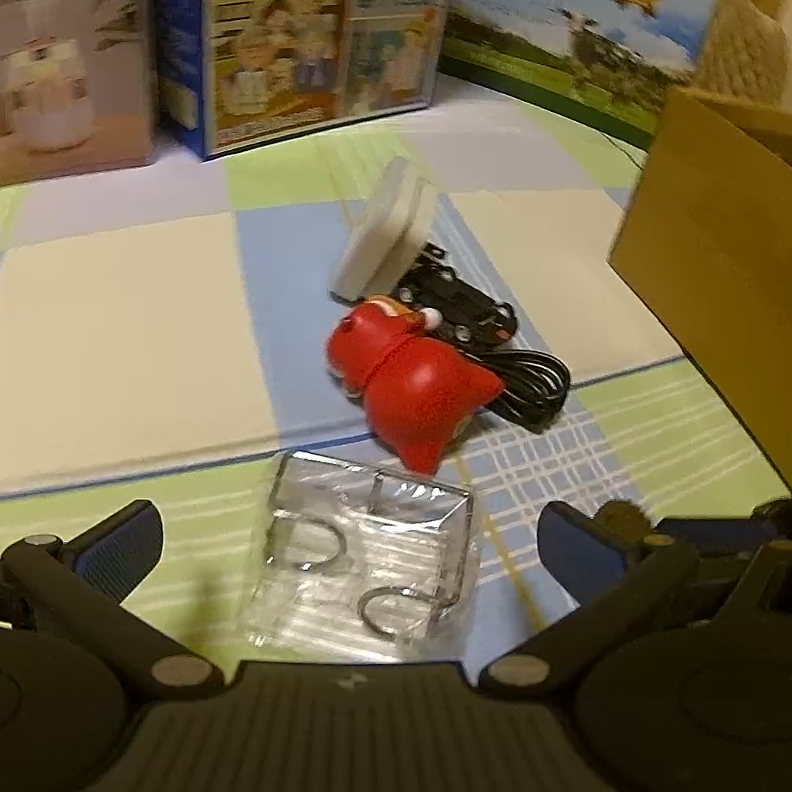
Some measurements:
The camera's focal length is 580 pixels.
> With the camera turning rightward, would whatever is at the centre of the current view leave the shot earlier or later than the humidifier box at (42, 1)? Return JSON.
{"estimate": "later"}
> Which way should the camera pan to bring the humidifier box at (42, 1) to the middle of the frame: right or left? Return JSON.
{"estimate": "left"}
